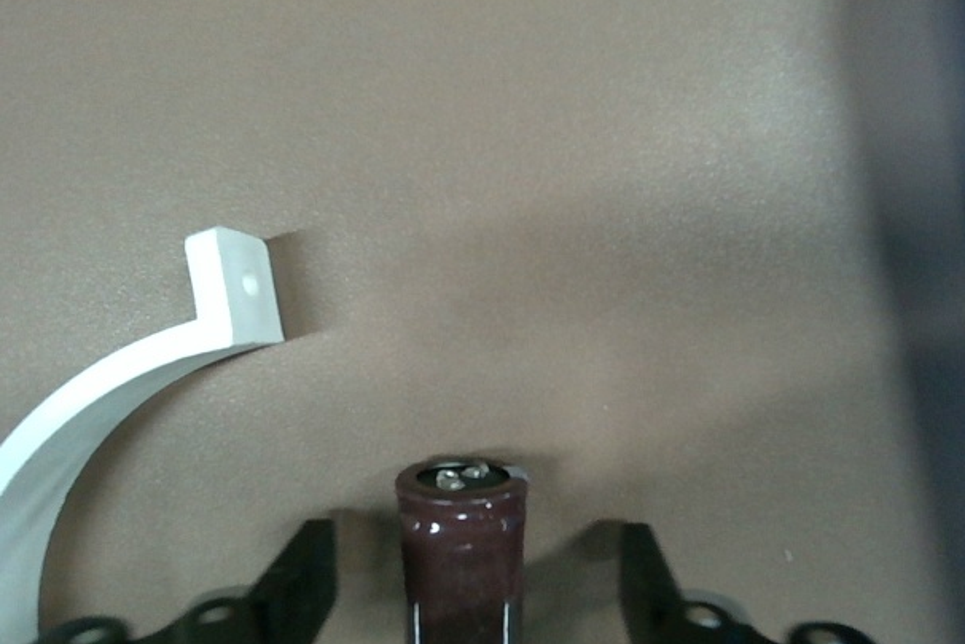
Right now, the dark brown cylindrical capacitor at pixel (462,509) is 4.3 centimetres from the gripper tips.
